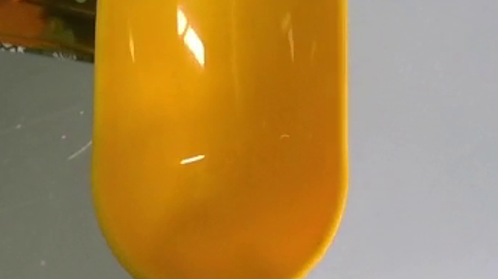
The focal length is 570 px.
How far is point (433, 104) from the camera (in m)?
0.49
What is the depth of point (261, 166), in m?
0.10
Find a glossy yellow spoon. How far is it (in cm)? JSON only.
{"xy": [222, 168], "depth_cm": 10.4}
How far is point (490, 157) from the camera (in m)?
0.48
